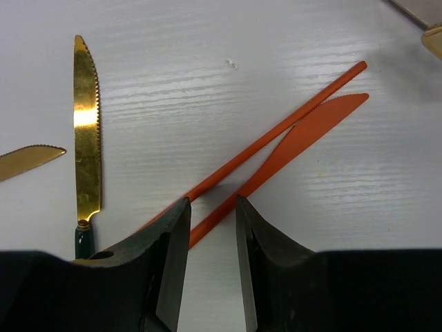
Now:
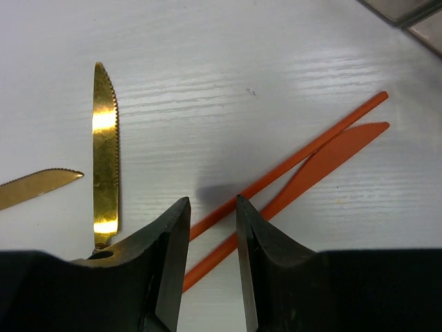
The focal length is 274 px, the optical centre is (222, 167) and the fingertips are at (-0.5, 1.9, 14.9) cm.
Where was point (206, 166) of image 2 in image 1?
[188, 137]
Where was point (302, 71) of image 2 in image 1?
[281, 42]
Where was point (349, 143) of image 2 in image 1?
[329, 115]
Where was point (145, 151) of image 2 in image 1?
[127, 125]
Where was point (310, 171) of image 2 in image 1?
[291, 143]
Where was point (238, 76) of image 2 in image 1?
[218, 48]
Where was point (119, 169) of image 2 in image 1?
[100, 145]
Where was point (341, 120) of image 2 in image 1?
[321, 91]
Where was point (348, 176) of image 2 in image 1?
[328, 148]
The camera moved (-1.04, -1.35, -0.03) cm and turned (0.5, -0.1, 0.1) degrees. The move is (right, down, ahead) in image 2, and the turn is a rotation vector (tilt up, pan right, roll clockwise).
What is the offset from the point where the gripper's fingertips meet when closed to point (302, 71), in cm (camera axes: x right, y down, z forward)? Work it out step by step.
In image 1: (281, 42)
Lens distortion: small
With the camera's turn undone = (281, 42) rotated by (-0.5, 0.1, -0.1) degrees = (281, 45)
Parallax in y = 45 − 71 = -26 px
Pixels from centre = 45 − 167 = -122 px
Depth = (focal length × move down − pixels from centre × move ahead) ÷ parallax = (274 × (-1.35) − (-122) × (-0.03)) ÷ (-26) = (-369.9 − 3.66) ÷ (-26) = -373.56 ÷ (-26) = 14.4 cm
Right of the camera = (x − centre x) × depth ÷ focal length = (302 − 222) × 14.4 ÷ 274 = 4.2 cm
Down from the camera = (y − centre y) × depth ÷ focal length = (71 − 167) × 14.4 ÷ 274 = -5.0 cm
Offset = (right, down, depth) − fingertips = (4.2, -5.0, 14.4) − (-0.5, 1.9, 14.9) = (4.7, -6.9, -0.5) cm
If I closed now, would that point be between the fingertips? no
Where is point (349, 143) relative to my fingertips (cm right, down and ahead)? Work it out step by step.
In image 1: (329, 115)
Lens distortion: small
With the camera's turn undone = (329, 115) rotated by (-0.5, 0.1, -0.1) degrees = (329, 117)
Parallax in y = 117 − 143 = -26 px
Pixels from centre = 117 − 167 = -50 px
Depth = (focal length × move down − pixels from centre × move ahead) ÷ parallax = (274 × (-1.35) − (-50) × (-0.03)) ÷ (-26) = (-369.9 − 1.5) ÷ (-26) = -371.4 ÷ (-26) = 14.3 cm
Right of the camera = (x − centre x) × depth ÷ focal length = (349 − 222) × 14.3 ÷ 274 = 6.6 cm
Down from the camera = (y − centre y) × depth ÷ focal length = (143 − 167) × 14.3 ÷ 274 = -1.3 cm
Offset = (right, down, depth) − fingertips = (6.6, -1.3, 14.3) − (-0.5, 1.9, 14.9) = (7.1, -3.2, -0.6) cm
If I closed now, would that point be between the fingertips? no
